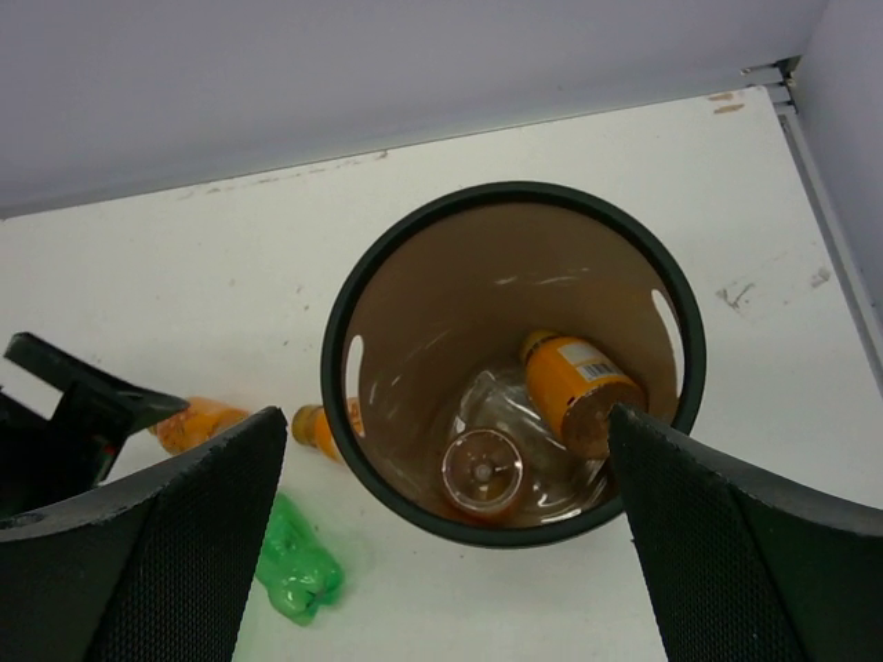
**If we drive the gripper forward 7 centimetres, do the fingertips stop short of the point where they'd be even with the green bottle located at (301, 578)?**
Nope

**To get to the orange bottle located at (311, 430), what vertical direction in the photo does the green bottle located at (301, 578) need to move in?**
Up

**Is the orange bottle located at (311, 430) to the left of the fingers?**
Yep

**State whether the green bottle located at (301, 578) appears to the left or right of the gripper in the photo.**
Left

